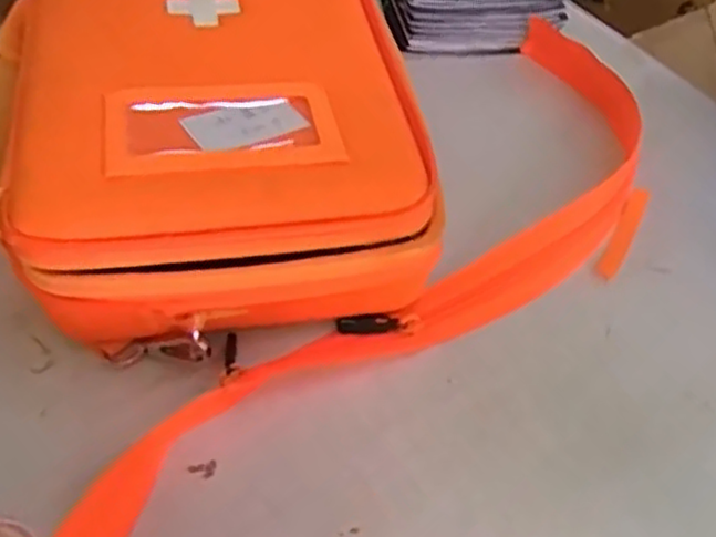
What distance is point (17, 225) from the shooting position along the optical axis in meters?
0.328

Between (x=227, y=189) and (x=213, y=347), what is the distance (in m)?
0.074

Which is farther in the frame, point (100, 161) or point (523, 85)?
point (523, 85)

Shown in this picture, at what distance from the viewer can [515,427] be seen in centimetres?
35.2

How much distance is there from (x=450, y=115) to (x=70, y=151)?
25.0cm

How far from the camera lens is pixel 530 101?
1.741ft

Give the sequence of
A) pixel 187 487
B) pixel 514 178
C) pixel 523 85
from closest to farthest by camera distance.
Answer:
pixel 187 487 < pixel 514 178 < pixel 523 85

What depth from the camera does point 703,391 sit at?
1.188 feet

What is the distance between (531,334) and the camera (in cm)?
38.5

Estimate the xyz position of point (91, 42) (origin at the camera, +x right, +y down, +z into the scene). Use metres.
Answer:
(-0.131, -0.111, 0.402)

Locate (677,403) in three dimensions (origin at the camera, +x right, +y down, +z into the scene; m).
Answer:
(0.146, 0.062, 0.358)

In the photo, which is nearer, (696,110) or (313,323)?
(313,323)

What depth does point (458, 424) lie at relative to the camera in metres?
0.351

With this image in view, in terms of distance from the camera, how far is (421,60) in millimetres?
538

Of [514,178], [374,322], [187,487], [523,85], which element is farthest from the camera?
[523,85]

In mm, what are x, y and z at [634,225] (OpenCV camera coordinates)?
(154, -24, 435)

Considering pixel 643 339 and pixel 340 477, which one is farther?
pixel 643 339

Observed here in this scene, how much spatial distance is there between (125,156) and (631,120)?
0.288 meters

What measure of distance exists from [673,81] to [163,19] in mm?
348

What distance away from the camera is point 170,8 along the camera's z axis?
438 millimetres

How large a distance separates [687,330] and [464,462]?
13.6cm

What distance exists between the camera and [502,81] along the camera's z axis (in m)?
0.539

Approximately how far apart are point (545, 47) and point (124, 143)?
0.307 metres
